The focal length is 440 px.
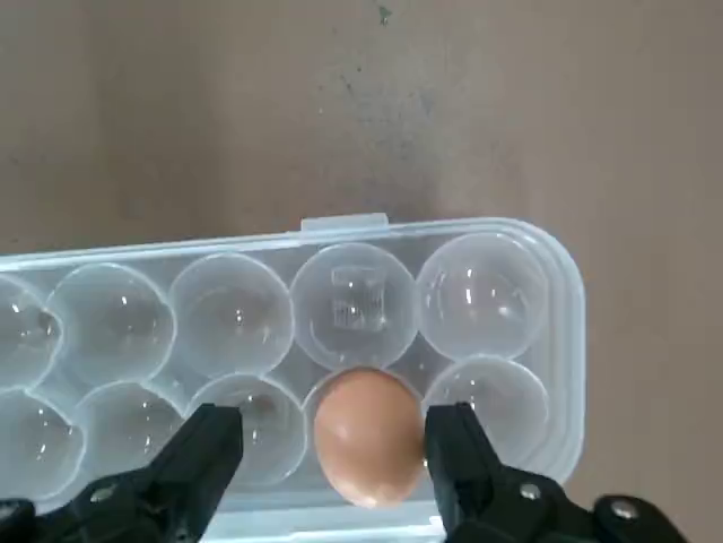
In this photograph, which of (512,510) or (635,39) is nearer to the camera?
(512,510)

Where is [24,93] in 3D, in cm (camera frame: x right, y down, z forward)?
(-14.4, -7.7, 18.3)

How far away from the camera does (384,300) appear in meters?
0.172

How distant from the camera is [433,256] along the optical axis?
6.43 inches

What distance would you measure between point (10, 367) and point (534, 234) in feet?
0.715

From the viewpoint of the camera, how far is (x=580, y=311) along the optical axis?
0.488 feet

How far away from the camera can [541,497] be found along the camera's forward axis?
0.087 m

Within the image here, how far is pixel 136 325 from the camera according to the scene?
0.593 feet

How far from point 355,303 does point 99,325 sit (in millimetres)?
105

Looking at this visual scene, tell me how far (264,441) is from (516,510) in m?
0.129

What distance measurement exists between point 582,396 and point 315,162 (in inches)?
5.39

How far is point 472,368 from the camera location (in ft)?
0.571

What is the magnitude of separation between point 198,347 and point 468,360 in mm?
107

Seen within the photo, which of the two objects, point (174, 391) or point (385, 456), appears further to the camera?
point (174, 391)

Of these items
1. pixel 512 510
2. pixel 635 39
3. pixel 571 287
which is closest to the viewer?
pixel 512 510

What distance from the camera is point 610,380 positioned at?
0.631 feet

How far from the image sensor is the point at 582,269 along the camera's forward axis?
0.610 feet

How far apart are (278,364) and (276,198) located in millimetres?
69

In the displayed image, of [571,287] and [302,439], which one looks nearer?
[571,287]

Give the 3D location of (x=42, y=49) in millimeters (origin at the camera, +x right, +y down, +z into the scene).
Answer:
(-134, -94, 181)

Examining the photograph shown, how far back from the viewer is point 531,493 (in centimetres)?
8.8

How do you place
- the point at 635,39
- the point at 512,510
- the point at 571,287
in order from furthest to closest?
the point at 635,39, the point at 571,287, the point at 512,510

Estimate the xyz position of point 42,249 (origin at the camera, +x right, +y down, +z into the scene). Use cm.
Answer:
(-14.3, -1.2, 19.2)
